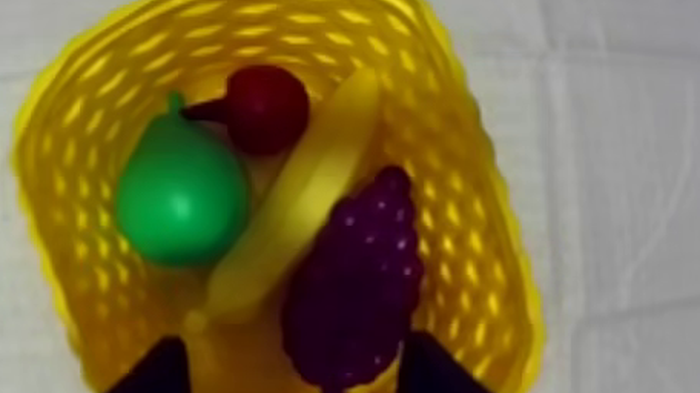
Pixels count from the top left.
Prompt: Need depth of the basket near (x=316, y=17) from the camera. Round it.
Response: 0.27 metres.

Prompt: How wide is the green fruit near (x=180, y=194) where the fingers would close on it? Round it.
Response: 0.06 metres.

